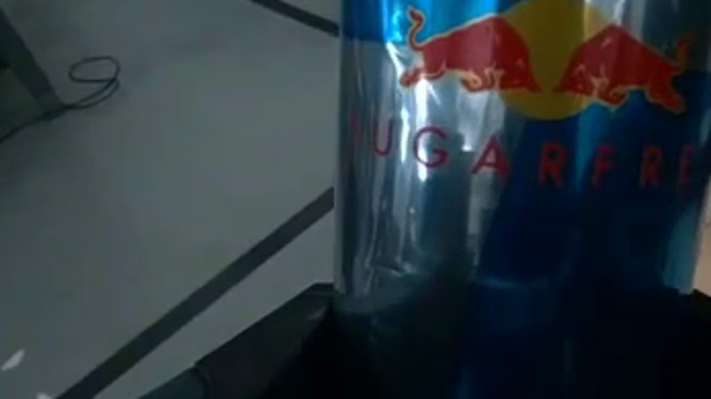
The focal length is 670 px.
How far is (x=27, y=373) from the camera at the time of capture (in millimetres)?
1671

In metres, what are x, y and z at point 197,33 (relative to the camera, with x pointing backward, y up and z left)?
(-2.745, 0.662, 0.619)

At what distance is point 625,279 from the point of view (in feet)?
0.26

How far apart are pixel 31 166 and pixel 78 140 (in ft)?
0.55

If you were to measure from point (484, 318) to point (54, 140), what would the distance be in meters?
2.54

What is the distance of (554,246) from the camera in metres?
0.08

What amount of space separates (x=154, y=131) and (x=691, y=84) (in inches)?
92.12

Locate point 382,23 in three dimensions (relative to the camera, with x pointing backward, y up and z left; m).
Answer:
(-0.079, 0.021, -0.003)

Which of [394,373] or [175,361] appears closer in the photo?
[394,373]

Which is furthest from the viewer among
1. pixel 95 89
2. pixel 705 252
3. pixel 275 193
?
pixel 95 89

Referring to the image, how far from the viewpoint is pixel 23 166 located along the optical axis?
7.590ft

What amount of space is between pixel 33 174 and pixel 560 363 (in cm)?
242.4

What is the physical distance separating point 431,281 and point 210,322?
1.64 metres

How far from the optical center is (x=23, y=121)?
2.52 meters

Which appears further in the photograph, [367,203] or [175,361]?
[175,361]

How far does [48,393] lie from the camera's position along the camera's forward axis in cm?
161.0

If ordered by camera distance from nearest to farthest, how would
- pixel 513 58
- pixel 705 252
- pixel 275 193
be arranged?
pixel 513 58 < pixel 705 252 < pixel 275 193

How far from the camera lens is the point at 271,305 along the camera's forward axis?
1649mm

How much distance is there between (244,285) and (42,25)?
2.00m

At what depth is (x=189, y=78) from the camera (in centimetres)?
250.9

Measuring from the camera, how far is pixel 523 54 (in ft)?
0.24

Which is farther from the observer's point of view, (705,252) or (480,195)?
(705,252)

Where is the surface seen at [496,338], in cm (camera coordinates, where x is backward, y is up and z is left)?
(-8.0, -1.7, -1.7)
